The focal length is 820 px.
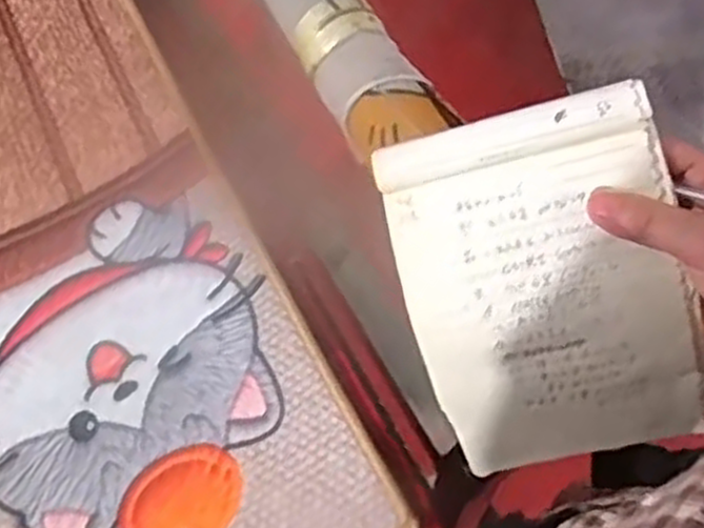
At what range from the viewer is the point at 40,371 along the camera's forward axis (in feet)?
2.056

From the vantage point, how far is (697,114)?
4.627 ft

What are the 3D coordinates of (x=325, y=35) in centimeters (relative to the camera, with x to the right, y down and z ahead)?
(-2.2, -19.7, 69.2)

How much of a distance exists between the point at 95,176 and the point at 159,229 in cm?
8.5

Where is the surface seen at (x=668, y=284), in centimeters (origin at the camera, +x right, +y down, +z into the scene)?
(15.7, 1.0, 40.1)

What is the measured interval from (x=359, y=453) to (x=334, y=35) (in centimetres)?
35.1

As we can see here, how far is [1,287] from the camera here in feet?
2.155

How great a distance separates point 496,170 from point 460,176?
0.061ft

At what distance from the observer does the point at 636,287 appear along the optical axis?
1.331 feet

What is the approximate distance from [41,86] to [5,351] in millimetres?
251

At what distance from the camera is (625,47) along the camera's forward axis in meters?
1.496

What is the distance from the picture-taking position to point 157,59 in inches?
28.32

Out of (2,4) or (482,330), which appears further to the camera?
(2,4)

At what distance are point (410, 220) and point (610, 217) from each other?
100 mm

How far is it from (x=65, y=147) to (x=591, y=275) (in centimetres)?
48.8

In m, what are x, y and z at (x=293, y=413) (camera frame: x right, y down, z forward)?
(-0.039, 0.101, 0.571)

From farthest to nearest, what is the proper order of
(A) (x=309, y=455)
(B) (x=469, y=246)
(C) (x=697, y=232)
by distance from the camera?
(A) (x=309, y=455)
(B) (x=469, y=246)
(C) (x=697, y=232)

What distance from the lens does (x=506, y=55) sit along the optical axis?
5.794 ft

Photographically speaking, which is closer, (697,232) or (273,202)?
(697,232)

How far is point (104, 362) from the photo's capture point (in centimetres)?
62.2

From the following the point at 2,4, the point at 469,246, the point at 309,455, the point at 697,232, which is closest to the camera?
the point at 697,232

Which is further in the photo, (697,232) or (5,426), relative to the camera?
(5,426)

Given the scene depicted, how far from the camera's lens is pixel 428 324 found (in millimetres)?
428
